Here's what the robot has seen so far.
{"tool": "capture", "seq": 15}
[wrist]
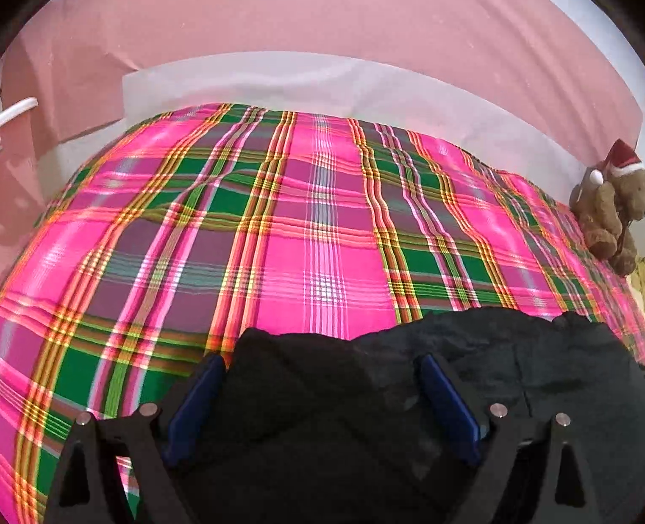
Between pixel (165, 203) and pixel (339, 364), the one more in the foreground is pixel (339, 364).
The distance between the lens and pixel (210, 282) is 18 cm.
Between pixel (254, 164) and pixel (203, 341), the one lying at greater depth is pixel (254, 164).
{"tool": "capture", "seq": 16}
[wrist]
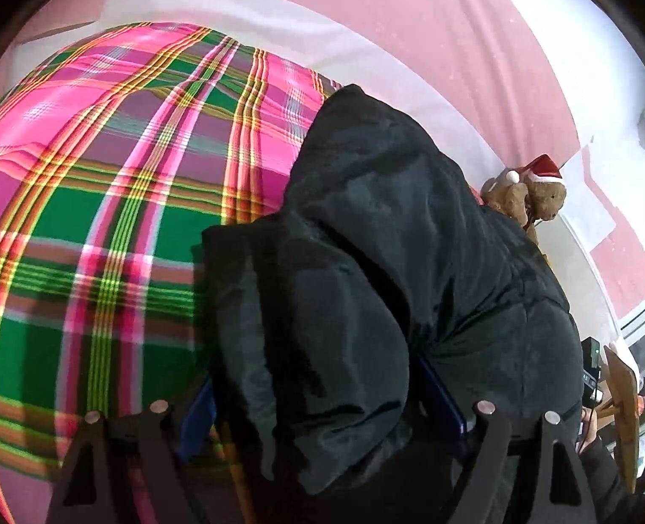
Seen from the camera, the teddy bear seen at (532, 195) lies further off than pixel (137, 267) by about 63 cm.
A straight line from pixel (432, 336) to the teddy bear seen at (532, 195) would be 102 cm long.
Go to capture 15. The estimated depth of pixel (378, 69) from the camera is 44 cm.
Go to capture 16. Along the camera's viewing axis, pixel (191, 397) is 7 cm out.
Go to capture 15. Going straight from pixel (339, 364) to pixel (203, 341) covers 9 cm.
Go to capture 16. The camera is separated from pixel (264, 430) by 8 cm.
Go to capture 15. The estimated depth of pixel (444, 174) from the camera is 41 cm.
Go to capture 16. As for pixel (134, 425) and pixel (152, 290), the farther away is pixel (152, 290).
